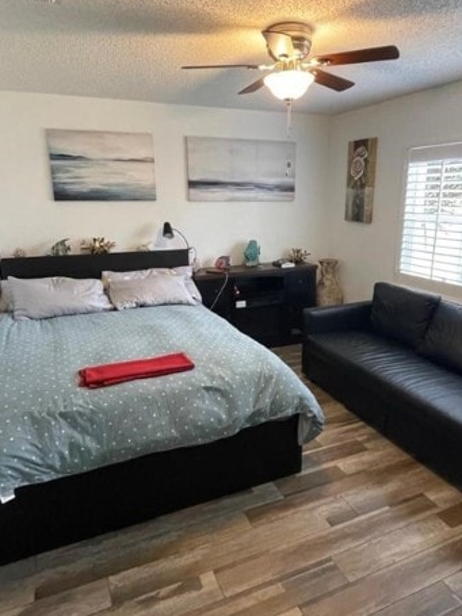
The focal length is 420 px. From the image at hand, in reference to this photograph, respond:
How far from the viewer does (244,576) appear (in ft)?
5.88

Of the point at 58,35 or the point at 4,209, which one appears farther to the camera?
the point at 4,209

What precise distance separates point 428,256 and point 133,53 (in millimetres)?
2640

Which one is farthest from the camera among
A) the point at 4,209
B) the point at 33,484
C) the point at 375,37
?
the point at 4,209

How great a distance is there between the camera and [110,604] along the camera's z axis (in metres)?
1.70

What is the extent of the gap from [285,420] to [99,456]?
979mm

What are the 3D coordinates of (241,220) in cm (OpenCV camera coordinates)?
(13, -94, 445)

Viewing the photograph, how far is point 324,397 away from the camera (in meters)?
3.32

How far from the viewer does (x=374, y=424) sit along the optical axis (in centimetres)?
285

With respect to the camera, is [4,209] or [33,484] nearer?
[33,484]

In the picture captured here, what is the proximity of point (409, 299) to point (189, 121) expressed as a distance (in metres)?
2.63

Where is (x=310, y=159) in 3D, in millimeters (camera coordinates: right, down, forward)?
(894, -1638, 4564)

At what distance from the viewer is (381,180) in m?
3.88

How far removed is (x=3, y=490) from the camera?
1735mm

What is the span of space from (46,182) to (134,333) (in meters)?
1.89

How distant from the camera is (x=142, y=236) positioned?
414cm

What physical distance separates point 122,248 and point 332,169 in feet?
7.93

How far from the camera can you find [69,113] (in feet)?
12.2

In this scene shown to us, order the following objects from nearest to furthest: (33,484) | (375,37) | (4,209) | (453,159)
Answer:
(33,484), (375,37), (453,159), (4,209)

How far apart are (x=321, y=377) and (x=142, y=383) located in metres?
1.77

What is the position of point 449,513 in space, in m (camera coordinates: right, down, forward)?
(1.13, 1.06, 2.09)

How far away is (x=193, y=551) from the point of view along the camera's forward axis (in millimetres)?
1930

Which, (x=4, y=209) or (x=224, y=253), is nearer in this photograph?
(x=4, y=209)
